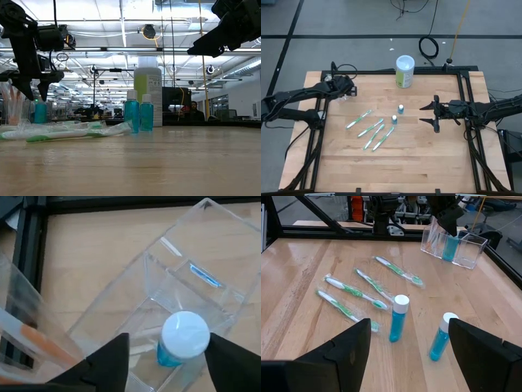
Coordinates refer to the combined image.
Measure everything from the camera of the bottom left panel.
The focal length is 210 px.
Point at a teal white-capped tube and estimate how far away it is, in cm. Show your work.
Position in the image: (183, 336)
Endpoints: (161, 333), (206, 348)
Size in the image = √((206 − 161)² + (348 − 333)²) = 47 px
Real size ≈ 2.0 cm
Distance from the camera = focal length × real size ÷ size in the image = 210 × 2.0 ÷ 47 = 8.9 cm
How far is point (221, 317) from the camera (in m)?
0.196
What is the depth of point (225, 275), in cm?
20.9
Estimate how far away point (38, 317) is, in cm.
20.3
